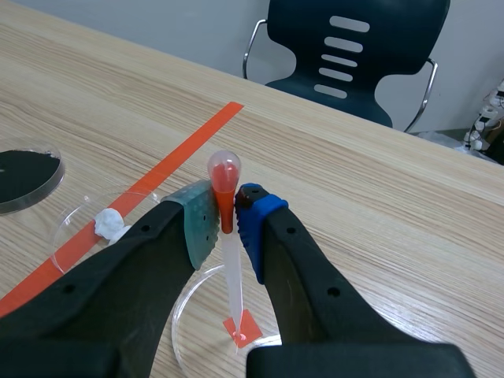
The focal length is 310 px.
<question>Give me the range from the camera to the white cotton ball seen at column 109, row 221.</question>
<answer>24.0 centimeters</answer>
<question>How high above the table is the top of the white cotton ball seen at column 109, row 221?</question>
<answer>1.7 centimeters</answer>
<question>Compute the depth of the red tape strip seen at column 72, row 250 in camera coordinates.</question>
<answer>23.6 centimeters</answer>
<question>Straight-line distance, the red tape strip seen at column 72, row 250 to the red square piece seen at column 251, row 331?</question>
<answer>15.0 centimeters</answer>
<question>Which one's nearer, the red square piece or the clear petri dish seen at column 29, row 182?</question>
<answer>the red square piece</answer>
